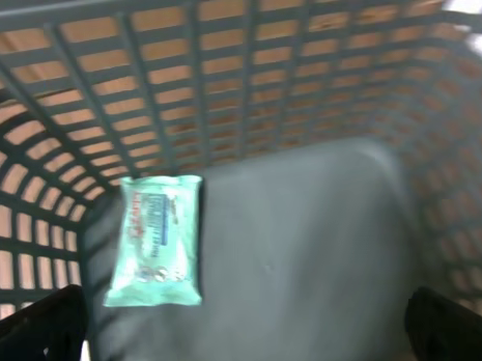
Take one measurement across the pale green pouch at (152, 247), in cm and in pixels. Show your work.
True span ≈ 12.4 cm
Edges: (152, 305), (153, 177)
Span in the image = √((153 − 152)² + (305 − 177)²) = 128 px
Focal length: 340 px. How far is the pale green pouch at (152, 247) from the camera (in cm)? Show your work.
Depth = focal length × true span / span in the image = 340 × 12.4 / 128 = 32.9 cm
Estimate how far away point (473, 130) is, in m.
0.286
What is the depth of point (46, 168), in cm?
26.6
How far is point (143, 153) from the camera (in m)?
0.305
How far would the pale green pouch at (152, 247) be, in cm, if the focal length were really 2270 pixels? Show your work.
Depth = focal length × true span / span in the image = 2270 × 12.4 / 128 = 219.9 cm
